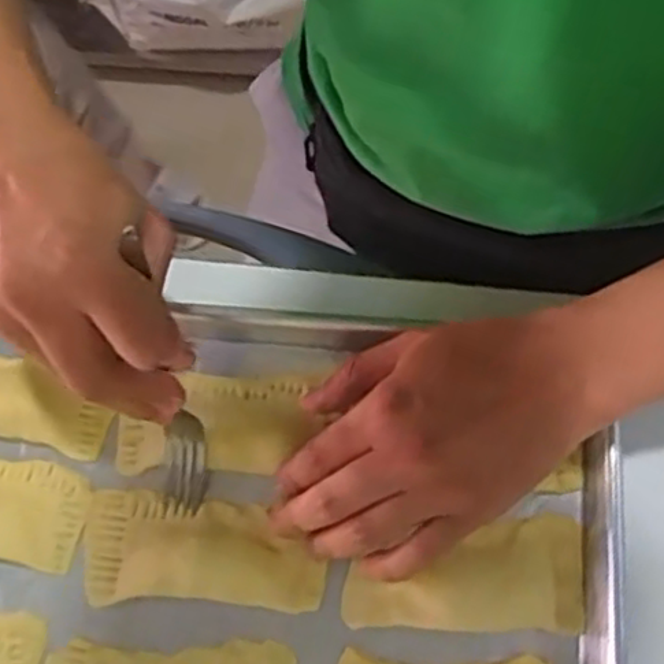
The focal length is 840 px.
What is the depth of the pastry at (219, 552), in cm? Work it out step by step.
Edge pixels: (84, 555), (327, 562)
Real size ≈ 12.0 cm
Size in the image = √((327 − 84)² + (562 − 555)²) = 243 px
Distance = focal length × real size / size in the image = 840 × 12.0 / 243 = 41.5 cm
